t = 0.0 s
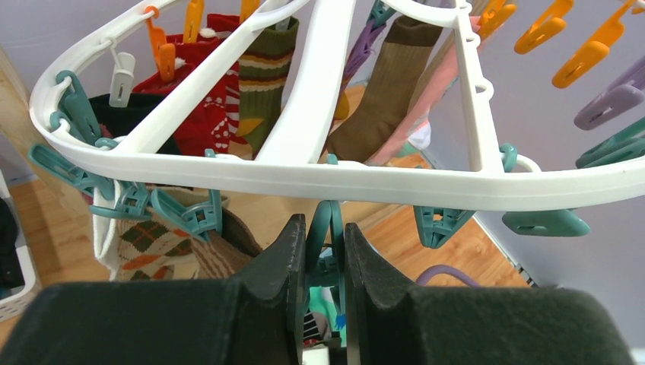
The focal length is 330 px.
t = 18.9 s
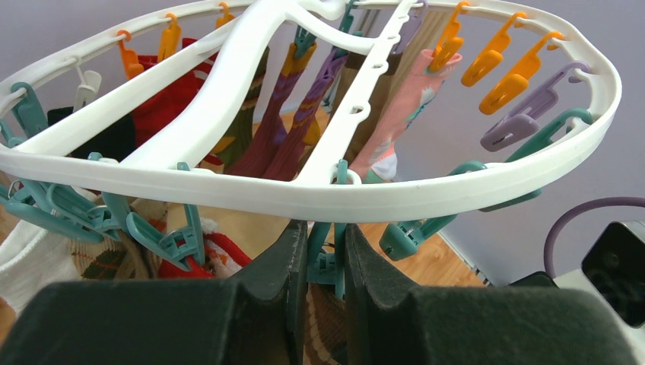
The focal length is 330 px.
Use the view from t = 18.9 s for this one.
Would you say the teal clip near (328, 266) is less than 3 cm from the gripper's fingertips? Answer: Yes.
